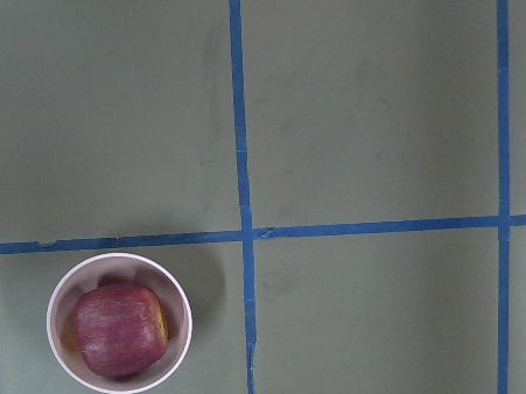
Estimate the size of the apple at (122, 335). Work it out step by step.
Actual size ~ 7.6 cm
Edge pixels: (109, 283), (132, 373)
Apparent size = sqrt((132 - 109)**2 + (373 - 283)**2) = 93 px
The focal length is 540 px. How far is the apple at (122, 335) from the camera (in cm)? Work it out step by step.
Distance = focal length * actual size / apparent size = 540 * 7.6 / 93 = 44.1 cm
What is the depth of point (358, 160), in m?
0.49
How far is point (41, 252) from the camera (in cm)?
49.6
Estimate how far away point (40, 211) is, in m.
0.49
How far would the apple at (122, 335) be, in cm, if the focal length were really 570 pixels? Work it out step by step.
Distance = focal length * actual size / apparent size = 570 * 7.6 / 93 = 46.6 cm
